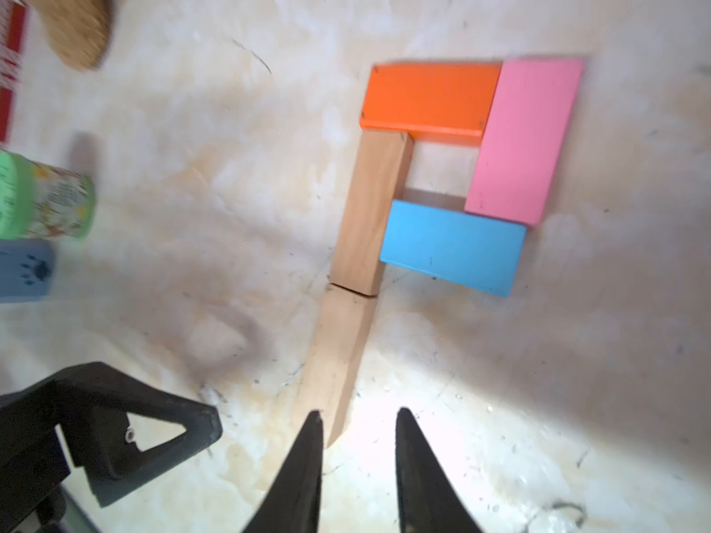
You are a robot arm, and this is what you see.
Q: The spot at pixel (279, 276): less than 25 cm from camera?
A: Yes
Q: depth of the light pink block
Report lengths in centimetres. No need to be exact. Don't guess: give "N/A" if it isn't shown.
A: 12 cm
Q: the depth at the spot at pixel (682, 145) (centimetres)? No need to be exact.
A: 11 cm
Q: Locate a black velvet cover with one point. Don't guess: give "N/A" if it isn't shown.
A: N/A
Q: Point to a matte orange block, then give the depth in centimetres. Don't guess: give "N/A" if it isn't shown.
A: (427, 98), 14 cm
